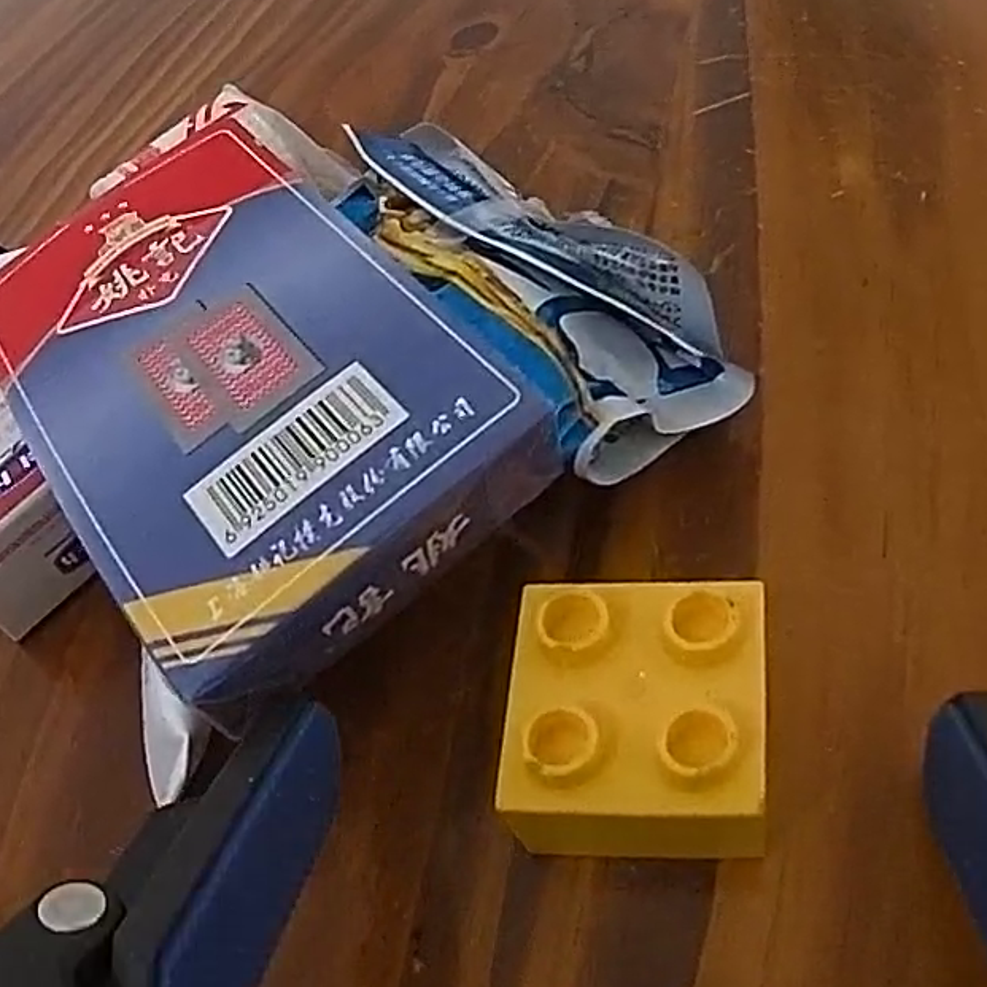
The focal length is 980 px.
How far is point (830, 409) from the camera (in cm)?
16.2
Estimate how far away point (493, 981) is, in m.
0.110
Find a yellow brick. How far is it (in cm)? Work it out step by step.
Location: (634, 688)
Opposite edges: (630, 584), (630, 855)
Span in the image = 855 − 584 = 271 px
Actual span ≈ 3.3 cm
Distance = focal length × actual span ÷ span in the image = 980 × 3.3 ÷ 271 = 11.9 cm
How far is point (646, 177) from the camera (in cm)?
21.1
